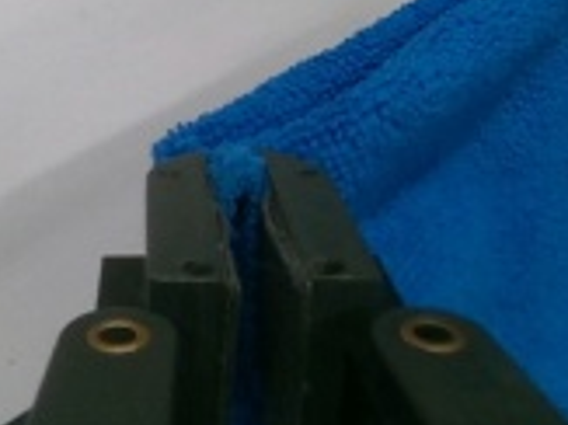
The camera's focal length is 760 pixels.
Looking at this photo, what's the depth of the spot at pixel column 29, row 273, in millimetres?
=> Roughly 181 millimetres
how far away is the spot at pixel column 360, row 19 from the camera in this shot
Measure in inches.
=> Roughly 11.3 inches
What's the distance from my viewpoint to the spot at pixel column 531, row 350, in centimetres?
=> Roughly 16.5 centimetres
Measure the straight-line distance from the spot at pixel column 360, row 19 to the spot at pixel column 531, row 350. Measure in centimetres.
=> Roughly 15.9 centimetres
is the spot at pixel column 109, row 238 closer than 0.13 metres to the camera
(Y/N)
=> N
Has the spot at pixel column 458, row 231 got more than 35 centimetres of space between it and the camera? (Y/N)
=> N
